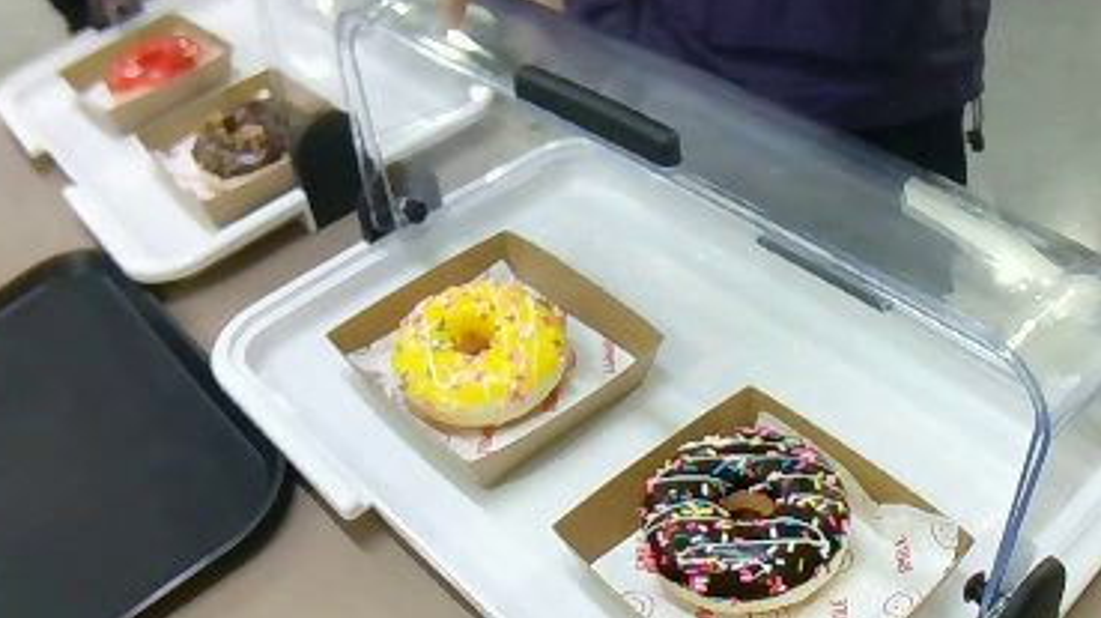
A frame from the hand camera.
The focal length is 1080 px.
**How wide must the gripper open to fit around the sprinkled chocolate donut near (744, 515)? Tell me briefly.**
Around 91 mm, I'd say.

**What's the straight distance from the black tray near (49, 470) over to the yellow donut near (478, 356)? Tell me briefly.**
approx 273 mm

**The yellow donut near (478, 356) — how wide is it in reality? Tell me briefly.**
93 mm wide.

